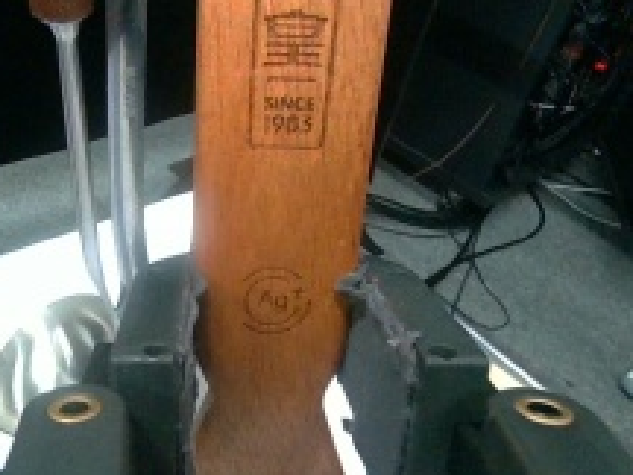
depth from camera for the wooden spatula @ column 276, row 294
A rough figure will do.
94 millimeters or so.
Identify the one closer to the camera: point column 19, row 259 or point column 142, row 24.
Point column 142, row 24 is closer to the camera.
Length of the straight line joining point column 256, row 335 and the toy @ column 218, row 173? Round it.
I can't find the toy in this picture.
